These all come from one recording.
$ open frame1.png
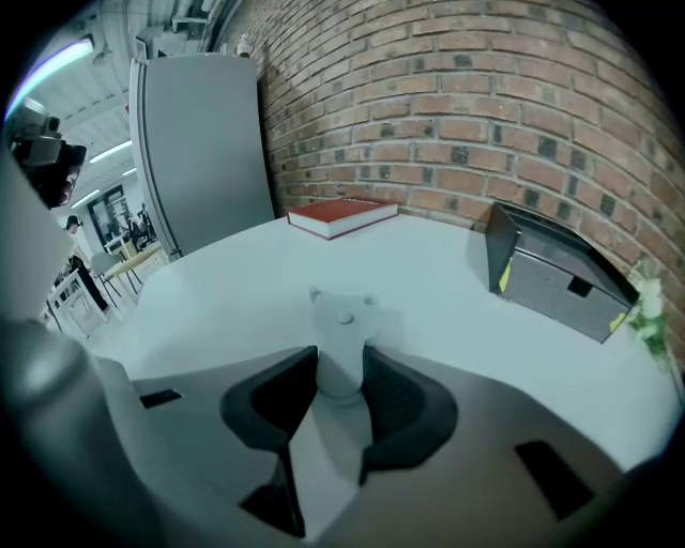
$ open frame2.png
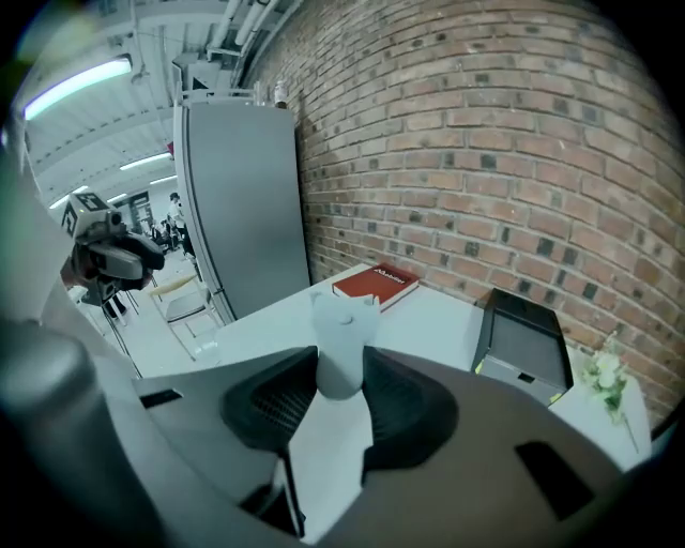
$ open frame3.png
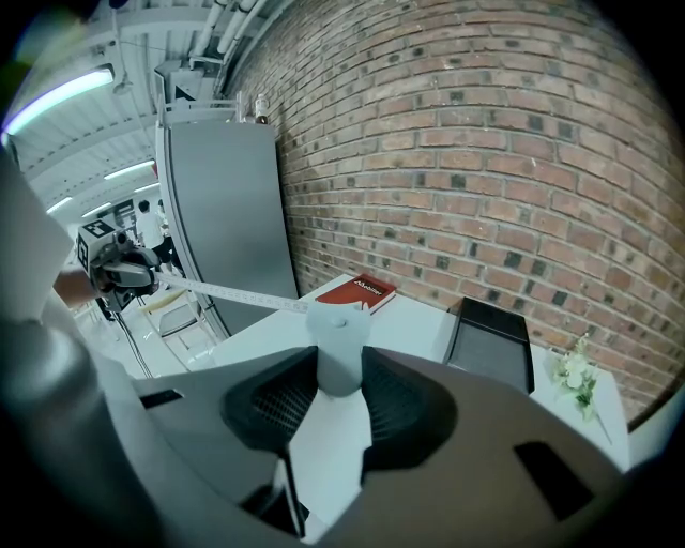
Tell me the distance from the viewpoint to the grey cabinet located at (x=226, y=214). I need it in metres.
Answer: 0.617 m
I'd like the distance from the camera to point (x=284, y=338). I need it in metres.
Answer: 0.433 m
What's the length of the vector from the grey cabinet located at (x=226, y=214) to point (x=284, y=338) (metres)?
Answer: 0.603 m
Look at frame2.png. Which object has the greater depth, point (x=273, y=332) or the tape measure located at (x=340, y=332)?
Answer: point (x=273, y=332)
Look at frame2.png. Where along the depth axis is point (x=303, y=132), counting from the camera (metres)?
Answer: 0.705 m
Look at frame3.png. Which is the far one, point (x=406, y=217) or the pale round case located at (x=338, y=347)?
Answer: point (x=406, y=217)
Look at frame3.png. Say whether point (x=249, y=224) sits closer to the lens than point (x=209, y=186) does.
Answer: no
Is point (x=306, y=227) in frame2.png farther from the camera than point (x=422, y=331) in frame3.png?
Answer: yes
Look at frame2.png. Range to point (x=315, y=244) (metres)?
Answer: 0.969 m
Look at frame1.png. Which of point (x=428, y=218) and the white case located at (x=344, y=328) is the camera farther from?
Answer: point (x=428, y=218)
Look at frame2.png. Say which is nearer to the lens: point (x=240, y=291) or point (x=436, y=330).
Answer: point (x=436, y=330)
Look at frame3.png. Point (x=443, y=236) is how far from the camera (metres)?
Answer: 0.424 m
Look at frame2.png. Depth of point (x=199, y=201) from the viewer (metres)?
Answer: 0.490 m
